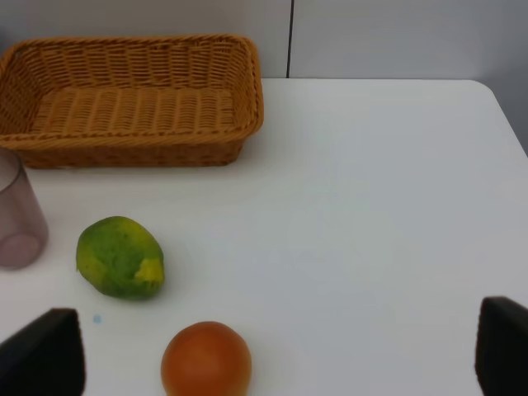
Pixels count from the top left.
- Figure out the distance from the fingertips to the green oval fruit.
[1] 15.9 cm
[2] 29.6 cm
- [2]
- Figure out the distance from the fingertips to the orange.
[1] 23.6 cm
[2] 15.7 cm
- [1]
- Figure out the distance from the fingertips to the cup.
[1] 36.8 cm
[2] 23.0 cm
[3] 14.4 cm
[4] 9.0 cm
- [1]
